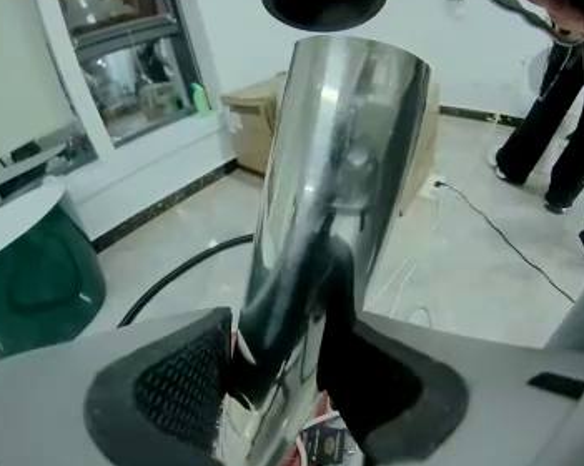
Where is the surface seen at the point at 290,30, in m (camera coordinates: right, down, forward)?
(0.010, -1.502, 1.508)

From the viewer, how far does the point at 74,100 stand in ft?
2.84

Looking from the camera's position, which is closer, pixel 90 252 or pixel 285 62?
pixel 90 252

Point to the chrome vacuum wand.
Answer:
(335,162)

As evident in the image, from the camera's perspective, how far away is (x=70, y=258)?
2.601 feet

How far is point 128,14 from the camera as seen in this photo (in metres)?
0.98

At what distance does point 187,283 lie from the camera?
3.404 feet

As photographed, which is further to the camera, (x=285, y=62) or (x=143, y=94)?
(x=285, y=62)

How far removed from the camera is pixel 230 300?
3.144ft

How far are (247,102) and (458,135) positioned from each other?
4.950 ft

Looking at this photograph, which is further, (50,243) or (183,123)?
(183,123)

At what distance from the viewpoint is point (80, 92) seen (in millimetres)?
872

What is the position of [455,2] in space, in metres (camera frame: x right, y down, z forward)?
(1.244, -1.592, 1.185)

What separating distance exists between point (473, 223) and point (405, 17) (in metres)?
1.73

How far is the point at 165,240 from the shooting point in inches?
49.65

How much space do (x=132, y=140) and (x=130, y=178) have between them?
25.9 cm

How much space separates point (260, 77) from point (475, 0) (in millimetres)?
1688

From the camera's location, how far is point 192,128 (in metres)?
1.38
